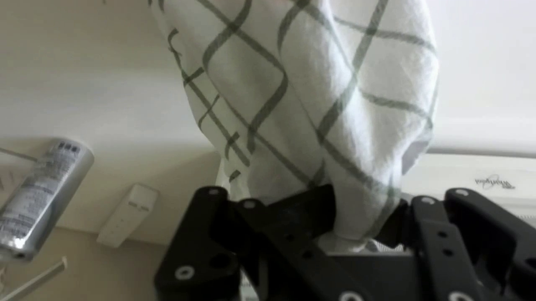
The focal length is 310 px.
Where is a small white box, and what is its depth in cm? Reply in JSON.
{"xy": [127, 215], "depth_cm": 51.2}
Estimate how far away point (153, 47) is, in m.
0.30
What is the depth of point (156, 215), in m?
0.54
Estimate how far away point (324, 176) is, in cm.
13.2
